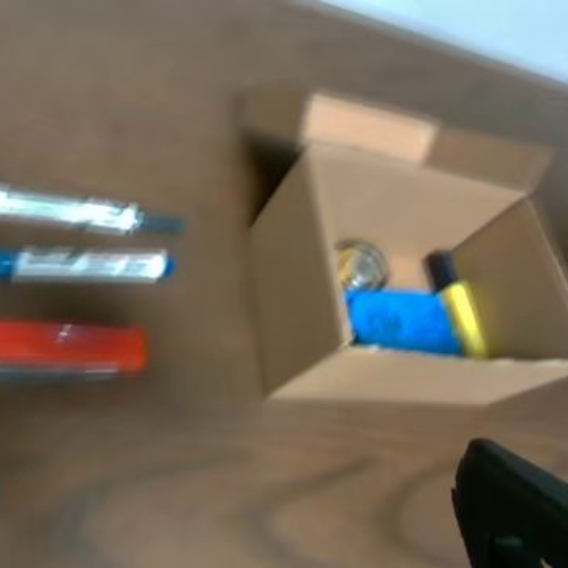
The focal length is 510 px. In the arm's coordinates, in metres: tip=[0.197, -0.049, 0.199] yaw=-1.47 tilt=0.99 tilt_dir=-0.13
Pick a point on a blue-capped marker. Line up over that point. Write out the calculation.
Blue-capped marker: at (62, 262)
Spot straight below the gripper: (76, 525)
Offset right in the picture ≈ -0.030 m
Offset up in the picture ≈ 0.151 m
Picture right, in the arm's axes = (cos(yaw), sin(yaw)) = (cos(-1.47), sin(-1.47)) = (0.101, -0.995)
Picture up, in the arm's axes = (-sin(yaw), cos(yaw)) = (0.995, 0.101)
Move = offset right × picture right + offset up × picture up = -0.030 × (0.101, -0.995) + 0.151 × (0.995, 0.101) = (0.147, 0.045) m
New position = tip + move = (0.197, -0.049) + (0.147, 0.045) = (0.344, -0.004) m
Length of the move = √(0.147² + 0.045²) = 0.154 m
Already lined up (within 0.02 m)? 0.154 ≥ 0.02, so no
